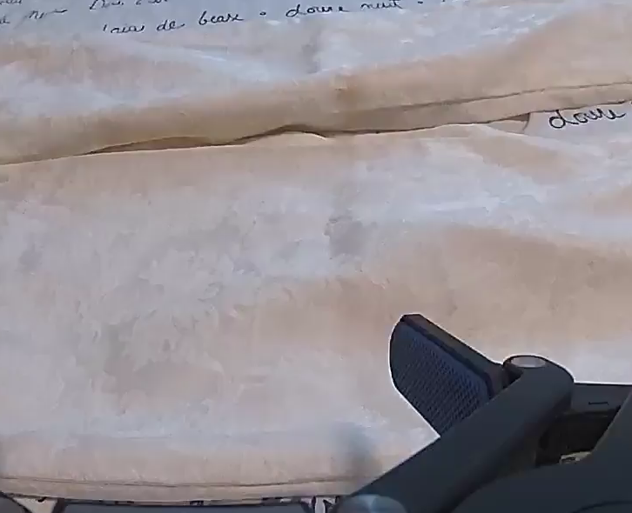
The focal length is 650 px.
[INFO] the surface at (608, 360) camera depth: 20 centimetres.
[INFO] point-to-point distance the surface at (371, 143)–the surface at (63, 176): 15 centimetres.
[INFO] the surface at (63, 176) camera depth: 31 centimetres.
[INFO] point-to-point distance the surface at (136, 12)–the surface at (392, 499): 52 centimetres.
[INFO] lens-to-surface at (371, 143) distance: 30 centimetres.
